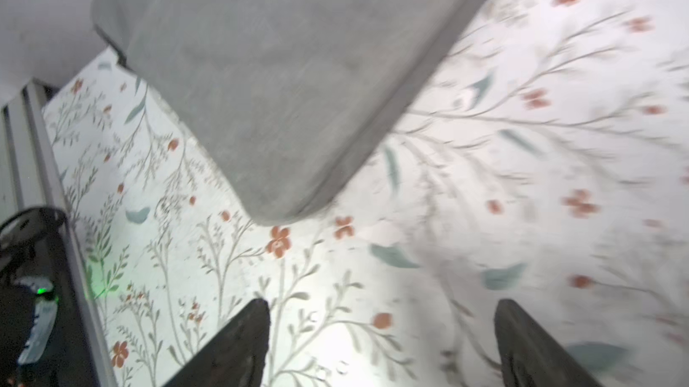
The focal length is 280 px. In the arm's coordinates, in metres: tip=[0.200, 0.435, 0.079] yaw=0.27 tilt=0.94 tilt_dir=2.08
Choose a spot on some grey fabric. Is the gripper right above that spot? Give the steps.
Grey fabric: at (289, 20)
Going straight down, the gripper lands at: (419, 313)
Error right in the picture ≈ -0.075 m
Error up in the picture ≈ 0.170 m
Picture right, in the arm's axes = (cos(yaw), sin(yaw)) = (cos(0.27), sin(0.27)) = (0.964, 0.267)
Picture up, in the arm's axes = (-sin(yaw), cos(yaw)) = (-0.267, 0.964)
Move = error right × picture right + error up × picture up = -0.075 × (0.964, 0.267) + 0.170 × (-0.267, 0.964) = (-0.118, 0.144) m
New position = tip + move = (0.200, 0.435) + (-0.118, 0.144) = (0.082, 0.579) m
Length of the move = √((-0.118)² + 0.144²) = 0.186 m
Lined up (within 0.02 m)? 0.186 ≥ 0.02, so no
